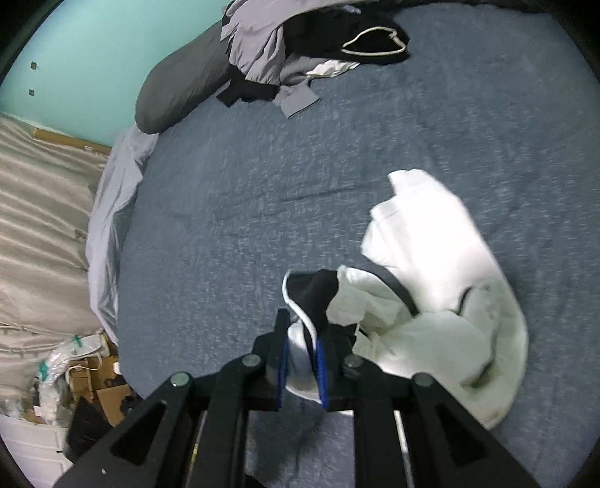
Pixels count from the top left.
### Find the distance between the white garment at [443, 300] and the camera.
1. 8 inches
2. 2 inches
3. 4 inches
4. 16 inches
1. 8 inches

### When you look at this photo, can you tell me which of the two, the spot at pixel [141, 191] or the spot at pixel [261, 95], is positioned farther away from the camera that took it?
1. the spot at pixel [261, 95]
2. the spot at pixel [141, 191]
2. the spot at pixel [141, 191]

### Using depth, how far is the spot at pixel [314, 115] from the white garment at [443, 300]?
1. 8 inches
2. 15 inches
2. 15 inches

### which of the spot at pixel [386, 322] and the spot at pixel [205, 391] does the camera see from farther away
1. the spot at pixel [386, 322]
2. the spot at pixel [205, 391]
1. the spot at pixel [386, 322]

### What's the spatial distance between the spot at pixel [141, 191] and the spot at pixel [386, 179]?
1. 21 inches
2. 11 inches
3. 40 inches
4. 5 inches
3. 40 inches

### I want to know how far the spot at pixel [205, 391] is from the spot at pixel [261, 95].
1. 12 inches
2. 23 inches
3. 6 inches
4. 3 inches
2. 23 inches

### Determine whether the spot at pixel [314, 115] or the spot at pixel [234, 169] is closer to the camera.
1. the spot at pixel [314, 115]
2. the spot at pixel [234, 169]
1. the spot at pixel [314, 115]

### What depth would a depth sensor at the camera report for the spot at pixel [386, 179]?
1. 12 inches
2. 7 inches
1. 12 inches

